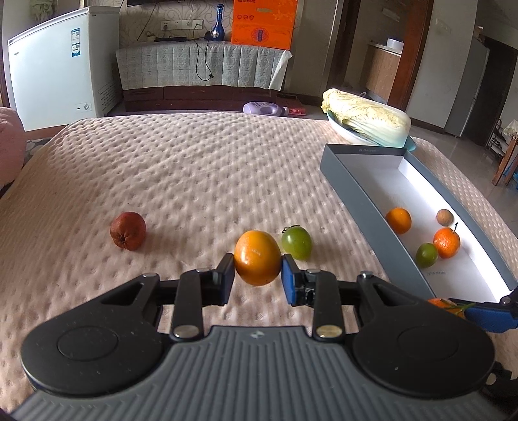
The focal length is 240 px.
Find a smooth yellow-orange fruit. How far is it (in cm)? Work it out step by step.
Pixel: (258, 252)
Opposite edges: (257, 231), (257, 286)
Apparent size = 286 - 231 = 55 px
Actual size ≈ 3.3 cm
Distance = focal length × actual size / apparent size = 240 × 3.3 / 55 = 14.4 cm
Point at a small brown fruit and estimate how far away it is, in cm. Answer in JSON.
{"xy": [128, 227], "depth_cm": 18.8}
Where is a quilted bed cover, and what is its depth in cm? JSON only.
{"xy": [206, 178], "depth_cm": 29.2}
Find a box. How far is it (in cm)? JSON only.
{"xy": [261, 22], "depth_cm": 123.4}
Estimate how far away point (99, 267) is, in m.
0.178
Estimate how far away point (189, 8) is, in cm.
138.4
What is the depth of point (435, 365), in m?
0.038
